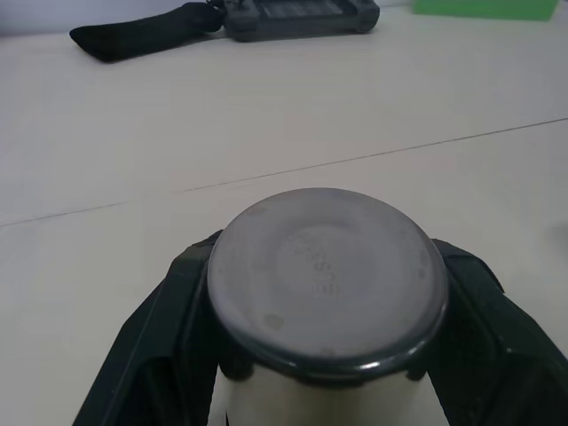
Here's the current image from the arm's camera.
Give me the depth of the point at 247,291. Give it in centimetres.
The point at 247,291 sits about 6.4 centimetres away.

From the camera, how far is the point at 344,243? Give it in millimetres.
Depth: 72 millimetres.

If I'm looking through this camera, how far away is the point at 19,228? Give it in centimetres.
Somewhere near 19.1 centimetres.

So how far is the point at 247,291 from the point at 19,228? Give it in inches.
They're about 7.5 inches apart.

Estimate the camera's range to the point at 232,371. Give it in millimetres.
That's 67 millimetres.

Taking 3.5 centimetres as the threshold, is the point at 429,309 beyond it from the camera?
Yes.

